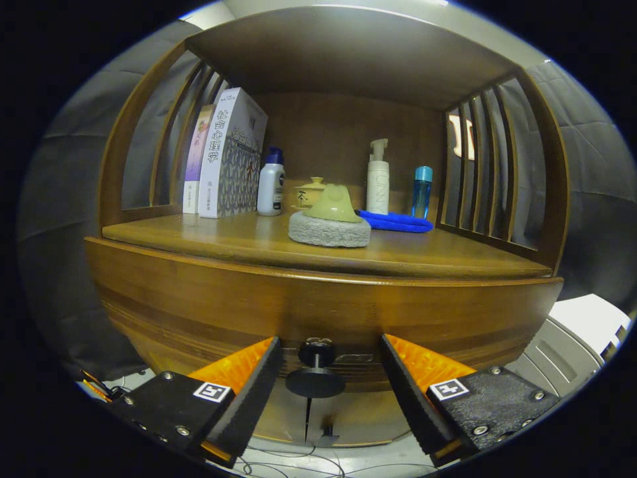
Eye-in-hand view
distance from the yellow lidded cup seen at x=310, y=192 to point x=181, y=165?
23.8cm
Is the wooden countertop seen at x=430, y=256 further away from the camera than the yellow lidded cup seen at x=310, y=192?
no
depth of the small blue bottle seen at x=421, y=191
37.5cm
